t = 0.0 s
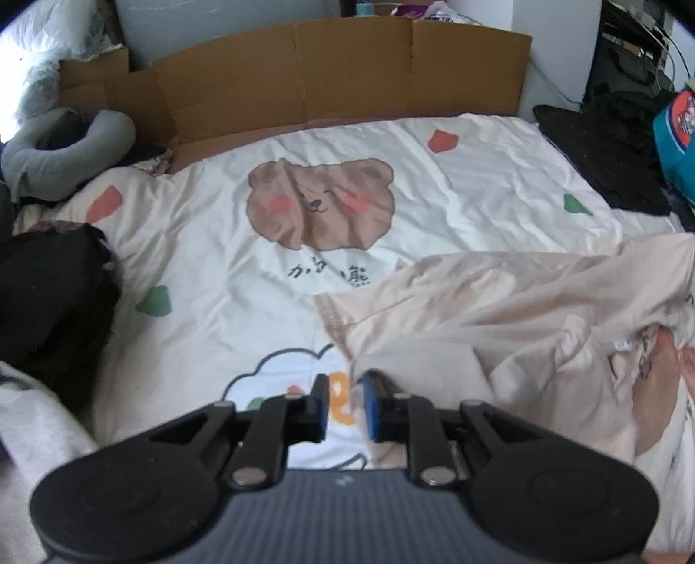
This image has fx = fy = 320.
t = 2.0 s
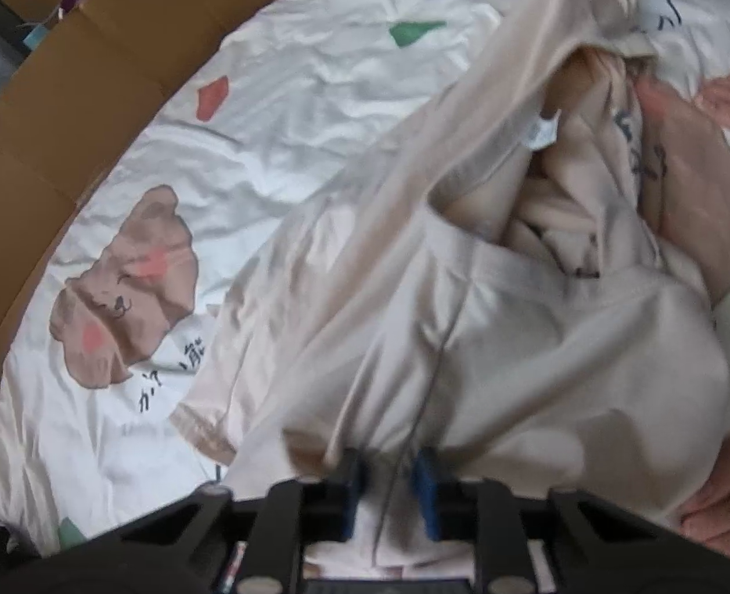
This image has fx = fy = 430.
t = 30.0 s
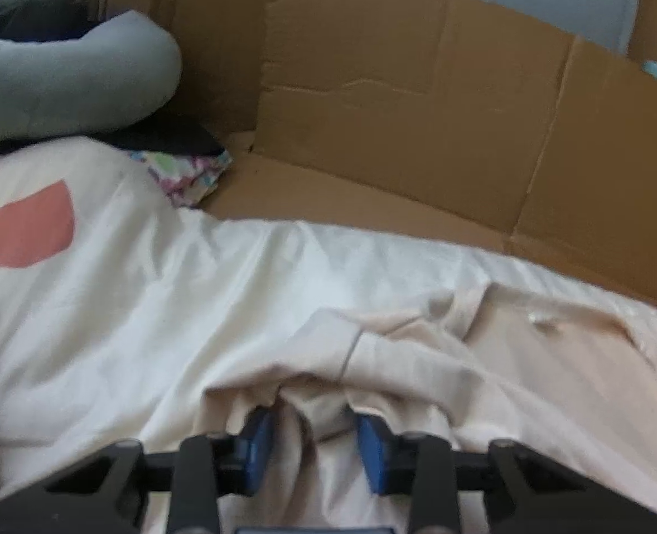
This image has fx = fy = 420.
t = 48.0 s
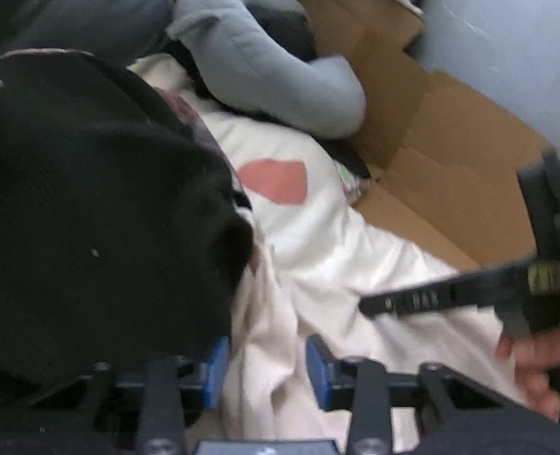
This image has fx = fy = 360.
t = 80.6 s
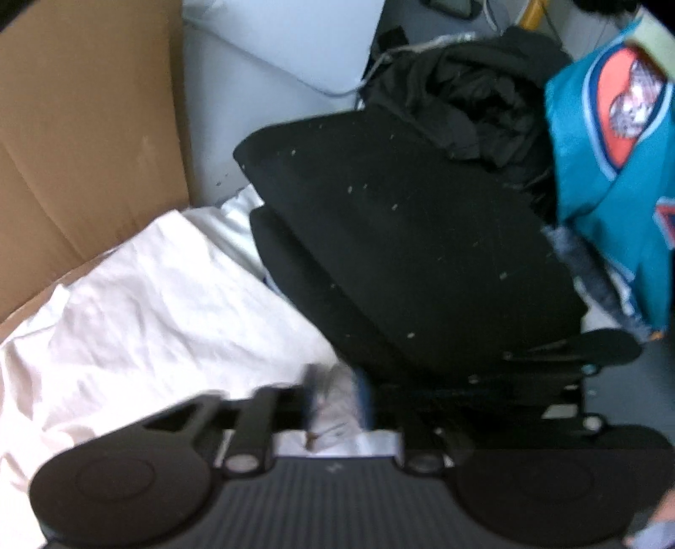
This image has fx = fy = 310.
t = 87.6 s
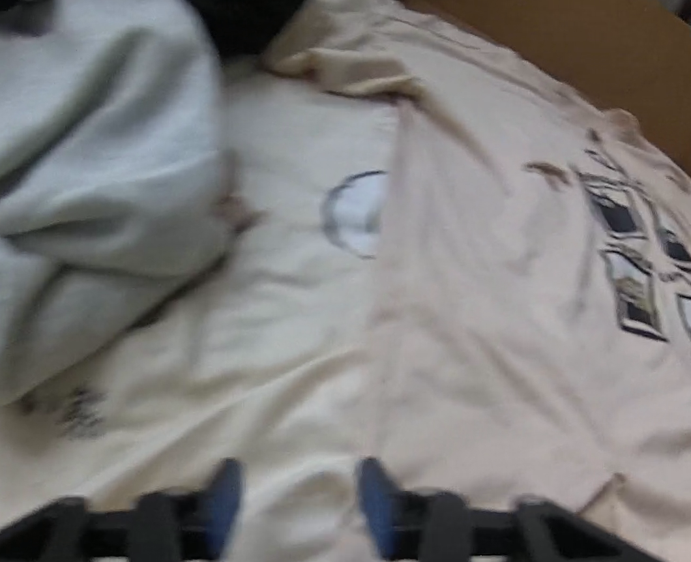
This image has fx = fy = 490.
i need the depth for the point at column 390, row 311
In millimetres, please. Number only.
247
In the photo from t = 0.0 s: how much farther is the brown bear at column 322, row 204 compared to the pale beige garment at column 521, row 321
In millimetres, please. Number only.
183
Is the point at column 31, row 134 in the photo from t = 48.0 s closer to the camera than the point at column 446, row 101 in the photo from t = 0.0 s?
yep
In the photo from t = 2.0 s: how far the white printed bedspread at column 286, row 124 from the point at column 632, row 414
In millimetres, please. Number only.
352
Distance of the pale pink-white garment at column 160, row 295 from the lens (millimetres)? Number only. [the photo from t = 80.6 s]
155
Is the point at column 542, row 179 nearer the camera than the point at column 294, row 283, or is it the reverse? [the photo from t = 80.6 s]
point at column 294, row 283
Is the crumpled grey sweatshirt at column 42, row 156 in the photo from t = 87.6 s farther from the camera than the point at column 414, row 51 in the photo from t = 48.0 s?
nope
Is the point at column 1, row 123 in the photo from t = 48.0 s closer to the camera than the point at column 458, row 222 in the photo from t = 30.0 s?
yep
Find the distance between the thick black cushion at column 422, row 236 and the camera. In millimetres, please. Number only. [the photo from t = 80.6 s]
174
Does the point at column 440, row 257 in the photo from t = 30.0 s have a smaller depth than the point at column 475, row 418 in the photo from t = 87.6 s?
nope
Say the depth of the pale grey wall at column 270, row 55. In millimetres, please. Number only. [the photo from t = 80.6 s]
181
